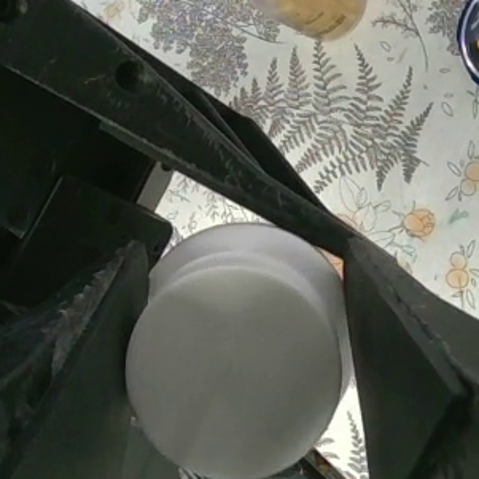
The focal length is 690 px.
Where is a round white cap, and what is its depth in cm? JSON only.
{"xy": [239, 365], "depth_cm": 12.0}
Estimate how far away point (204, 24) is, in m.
0.530
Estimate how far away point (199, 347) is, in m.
0.120
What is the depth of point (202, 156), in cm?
16.9
